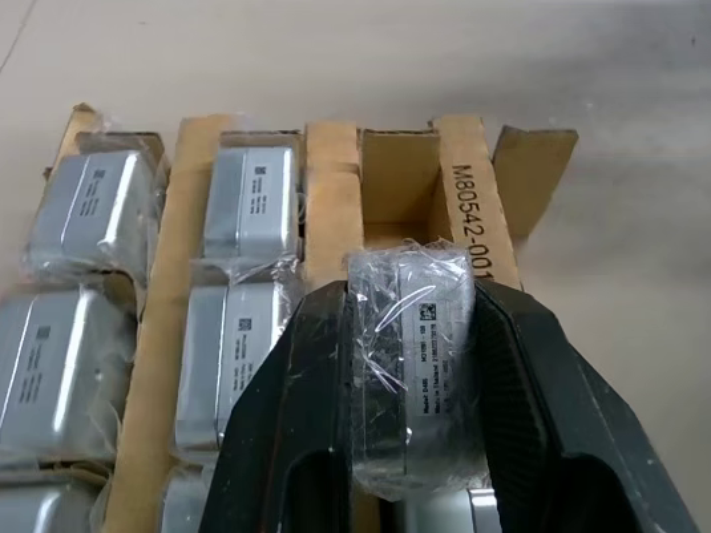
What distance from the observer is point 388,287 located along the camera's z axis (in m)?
0.088

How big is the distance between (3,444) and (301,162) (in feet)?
0.349

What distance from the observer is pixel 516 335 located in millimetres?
74

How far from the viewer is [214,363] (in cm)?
11.7

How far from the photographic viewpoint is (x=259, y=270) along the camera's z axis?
132mm

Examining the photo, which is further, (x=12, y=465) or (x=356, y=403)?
(x=12, y=465)

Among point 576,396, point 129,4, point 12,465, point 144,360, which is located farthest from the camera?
point 129,4

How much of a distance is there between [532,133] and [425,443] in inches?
4.52

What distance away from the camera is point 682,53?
0.269 meters

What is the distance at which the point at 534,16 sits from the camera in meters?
0.282

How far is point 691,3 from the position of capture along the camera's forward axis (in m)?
0.295

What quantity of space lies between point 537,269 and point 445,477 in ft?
0.409

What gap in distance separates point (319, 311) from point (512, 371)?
0.102 ft

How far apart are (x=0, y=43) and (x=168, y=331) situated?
220 mm

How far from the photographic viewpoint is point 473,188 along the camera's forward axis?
0.539 feet

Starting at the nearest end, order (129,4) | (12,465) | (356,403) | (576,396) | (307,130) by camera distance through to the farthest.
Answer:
(576,396), (356,403), (12,465), (307,130), (129,4)

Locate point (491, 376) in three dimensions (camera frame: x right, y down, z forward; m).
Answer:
(0.021, 0.017, 0.080)

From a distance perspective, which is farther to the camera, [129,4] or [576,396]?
[129,4]

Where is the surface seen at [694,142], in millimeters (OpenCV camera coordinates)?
(153, -56, 233)

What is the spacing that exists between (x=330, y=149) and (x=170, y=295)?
0.231ft

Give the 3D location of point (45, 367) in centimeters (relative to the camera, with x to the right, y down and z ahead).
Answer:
(-6.9, 2.2, 11.6)

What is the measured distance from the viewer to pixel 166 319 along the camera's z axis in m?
0.134

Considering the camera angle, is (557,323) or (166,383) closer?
(557,323)
